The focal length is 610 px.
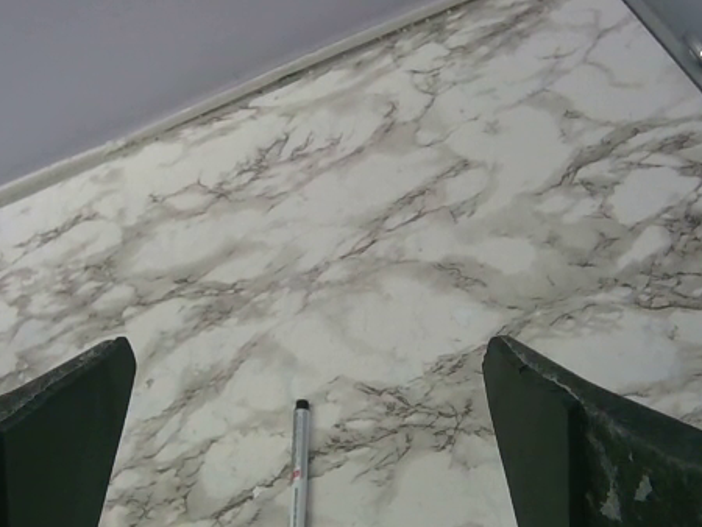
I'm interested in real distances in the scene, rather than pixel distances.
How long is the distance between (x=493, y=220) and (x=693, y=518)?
39.4 cm

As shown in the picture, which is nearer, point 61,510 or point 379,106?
point 61,510

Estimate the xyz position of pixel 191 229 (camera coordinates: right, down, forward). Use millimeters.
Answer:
(-144, -30, 547)

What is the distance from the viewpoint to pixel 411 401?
0.392 meters

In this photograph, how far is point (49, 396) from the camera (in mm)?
105

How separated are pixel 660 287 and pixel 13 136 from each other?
0.644m

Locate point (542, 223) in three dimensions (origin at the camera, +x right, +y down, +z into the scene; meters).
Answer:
(0.133, -0.028, 0.433)

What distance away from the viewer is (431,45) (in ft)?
1.897

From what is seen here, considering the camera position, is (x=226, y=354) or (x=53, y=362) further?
(x=53, y=362)

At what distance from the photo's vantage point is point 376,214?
0.486 meters

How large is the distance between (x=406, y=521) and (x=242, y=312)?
0.203 m

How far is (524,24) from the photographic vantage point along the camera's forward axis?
0.554 m

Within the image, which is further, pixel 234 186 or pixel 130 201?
pixel 130 201

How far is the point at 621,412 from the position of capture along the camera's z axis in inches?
3.86

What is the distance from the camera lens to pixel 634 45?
1.629 ft

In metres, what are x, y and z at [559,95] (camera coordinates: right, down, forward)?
(0.166, -0.133, 0.493)

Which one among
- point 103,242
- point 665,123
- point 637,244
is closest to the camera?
point 637,244

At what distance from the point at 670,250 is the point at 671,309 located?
1.69 inches

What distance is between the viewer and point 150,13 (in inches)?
22.91

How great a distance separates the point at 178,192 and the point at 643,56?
416mm

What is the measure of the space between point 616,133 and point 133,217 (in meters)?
0.428

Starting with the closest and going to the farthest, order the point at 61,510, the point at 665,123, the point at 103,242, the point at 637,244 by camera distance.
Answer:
1. the point at 61,510
2. the point at 637,244
3. the point at 665,123
4. the point at 103,242

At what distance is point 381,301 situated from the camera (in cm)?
44.1
